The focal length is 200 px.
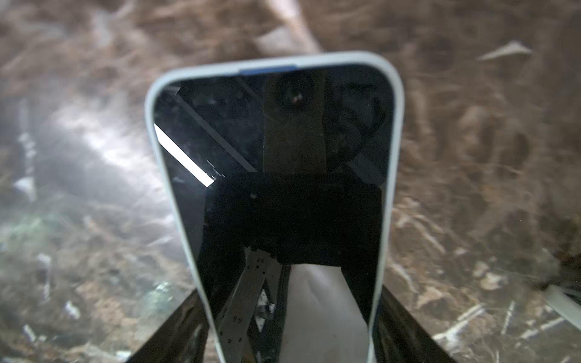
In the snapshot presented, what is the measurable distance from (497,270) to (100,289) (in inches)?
7.80

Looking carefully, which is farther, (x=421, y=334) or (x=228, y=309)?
(x=228, y=309)

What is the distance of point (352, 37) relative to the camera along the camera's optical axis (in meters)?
0.06

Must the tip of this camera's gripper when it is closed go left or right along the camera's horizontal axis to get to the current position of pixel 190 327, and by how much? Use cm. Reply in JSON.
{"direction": "left", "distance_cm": 3.6}

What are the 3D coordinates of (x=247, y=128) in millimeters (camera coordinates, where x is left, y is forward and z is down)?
(15, 69, -17)

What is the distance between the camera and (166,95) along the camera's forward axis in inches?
2.56

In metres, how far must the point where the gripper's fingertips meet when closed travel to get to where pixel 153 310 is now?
0.07

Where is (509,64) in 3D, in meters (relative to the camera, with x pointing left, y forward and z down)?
(-0.077, 0.071, -0.038)

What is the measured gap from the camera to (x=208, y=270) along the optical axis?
8.4cm

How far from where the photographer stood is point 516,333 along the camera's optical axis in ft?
0.44

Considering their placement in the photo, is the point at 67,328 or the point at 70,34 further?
the point at 67,328

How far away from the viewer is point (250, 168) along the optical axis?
7.4 centimetres

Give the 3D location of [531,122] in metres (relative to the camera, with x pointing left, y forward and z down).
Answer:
(-0.095, 0.079, -0.021)

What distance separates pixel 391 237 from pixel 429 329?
0.08 m

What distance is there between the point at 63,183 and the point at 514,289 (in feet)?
0.73

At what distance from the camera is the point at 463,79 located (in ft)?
0.23

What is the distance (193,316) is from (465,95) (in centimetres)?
12.7

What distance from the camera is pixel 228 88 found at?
0.213 feet

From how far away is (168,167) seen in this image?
0.241 feet

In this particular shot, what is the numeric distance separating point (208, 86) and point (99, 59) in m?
0.03

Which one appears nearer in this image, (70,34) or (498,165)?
(70,34)

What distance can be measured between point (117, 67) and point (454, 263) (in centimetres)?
16.1

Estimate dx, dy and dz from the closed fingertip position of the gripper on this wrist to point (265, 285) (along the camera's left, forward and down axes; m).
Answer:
(0.010, -0.003, -0.006)

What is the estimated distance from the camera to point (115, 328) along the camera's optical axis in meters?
0.10

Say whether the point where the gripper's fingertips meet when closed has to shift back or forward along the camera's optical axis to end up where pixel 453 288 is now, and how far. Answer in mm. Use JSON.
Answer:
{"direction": "forward", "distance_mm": 17}
